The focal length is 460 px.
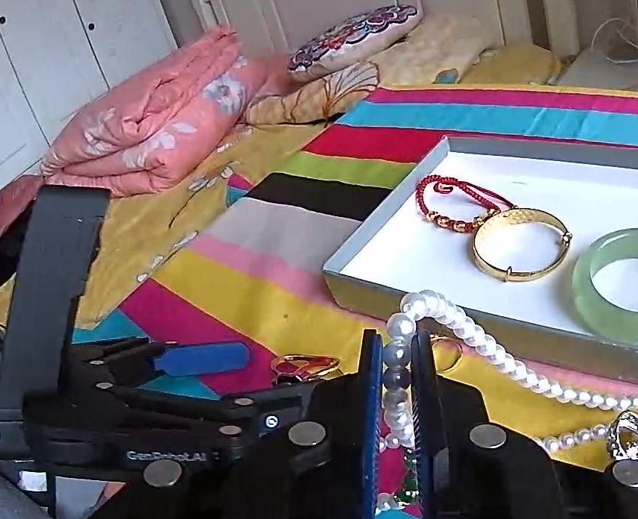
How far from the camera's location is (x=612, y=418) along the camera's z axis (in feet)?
0.54

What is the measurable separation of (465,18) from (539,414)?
1152 mm

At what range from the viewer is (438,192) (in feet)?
1.08

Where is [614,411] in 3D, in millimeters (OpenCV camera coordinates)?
(129, 71, 166)

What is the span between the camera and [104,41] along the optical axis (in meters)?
1.92

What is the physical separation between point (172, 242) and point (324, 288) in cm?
60.9

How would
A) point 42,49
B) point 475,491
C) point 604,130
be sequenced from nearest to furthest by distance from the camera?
point 475,491 → point 604,130 → point 42,49

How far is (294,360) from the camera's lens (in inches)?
10.64

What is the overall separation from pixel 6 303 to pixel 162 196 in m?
0.49

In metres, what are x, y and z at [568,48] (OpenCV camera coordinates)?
(0.610, -0.532, 0.937)

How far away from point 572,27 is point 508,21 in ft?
0.59

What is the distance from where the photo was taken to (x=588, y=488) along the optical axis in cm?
6.5

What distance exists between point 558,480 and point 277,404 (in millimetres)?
132

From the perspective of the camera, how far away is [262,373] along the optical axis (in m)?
0.27

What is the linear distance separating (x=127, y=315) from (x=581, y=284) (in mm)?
354

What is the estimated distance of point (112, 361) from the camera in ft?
0.71

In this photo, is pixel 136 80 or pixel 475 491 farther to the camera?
pixel 136 80

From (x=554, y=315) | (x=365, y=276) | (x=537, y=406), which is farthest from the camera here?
(x=365, y=276)

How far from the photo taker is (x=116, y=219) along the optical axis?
3.568 feet

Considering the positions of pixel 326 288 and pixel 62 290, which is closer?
pixel 62 290

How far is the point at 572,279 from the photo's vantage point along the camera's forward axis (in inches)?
8.61

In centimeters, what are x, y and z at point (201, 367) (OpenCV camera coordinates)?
(-7.1, 6.4, 26.3)

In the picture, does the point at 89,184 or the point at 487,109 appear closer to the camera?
the point at 487,109
